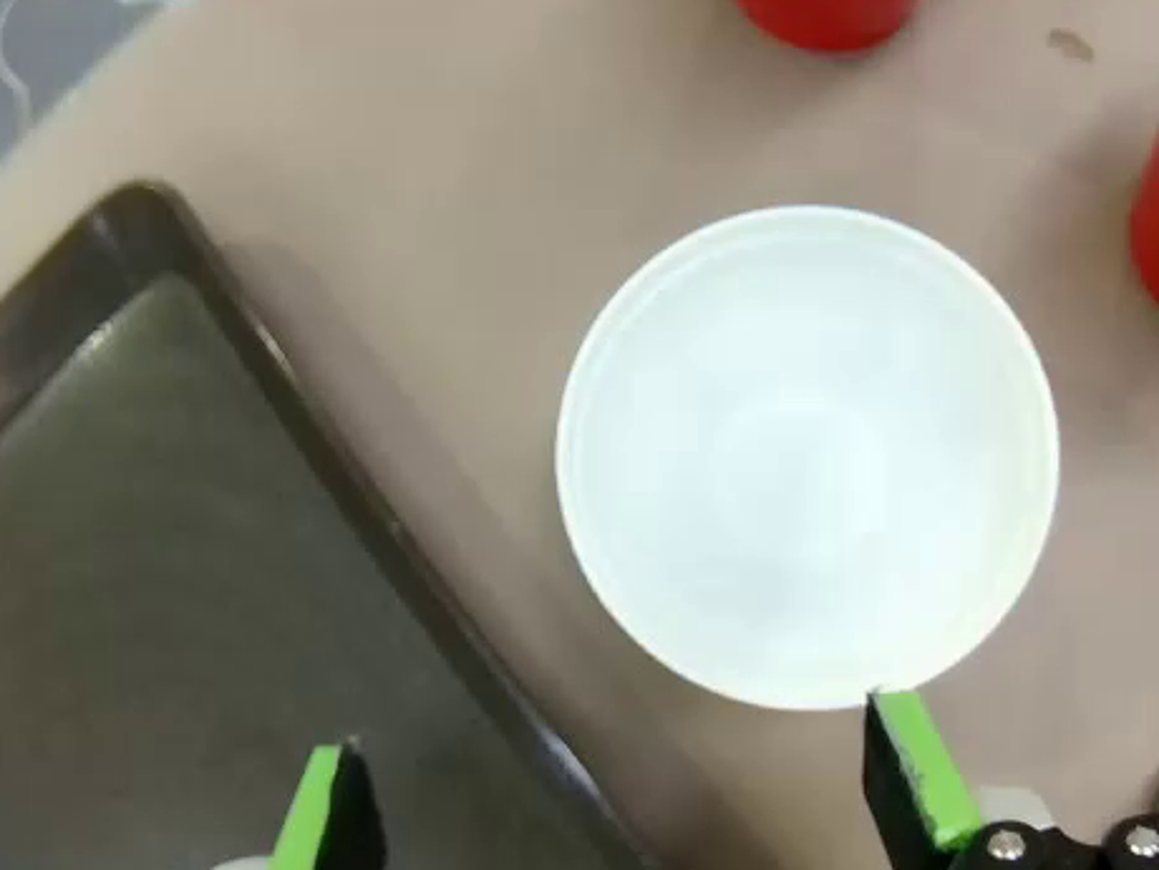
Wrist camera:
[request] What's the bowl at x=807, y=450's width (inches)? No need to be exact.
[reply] About 4 inches.
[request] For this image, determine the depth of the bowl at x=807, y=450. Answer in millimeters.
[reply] About 219 millimeters.
